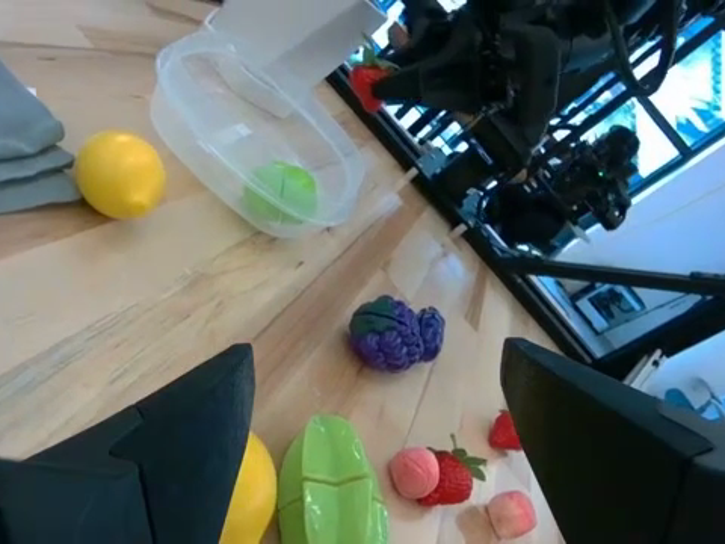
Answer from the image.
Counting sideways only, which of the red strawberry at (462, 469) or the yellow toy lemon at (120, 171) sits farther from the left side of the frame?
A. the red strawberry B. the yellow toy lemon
A.
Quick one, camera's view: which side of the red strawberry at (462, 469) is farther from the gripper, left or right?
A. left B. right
B.
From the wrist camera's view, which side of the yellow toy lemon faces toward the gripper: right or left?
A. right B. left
A.
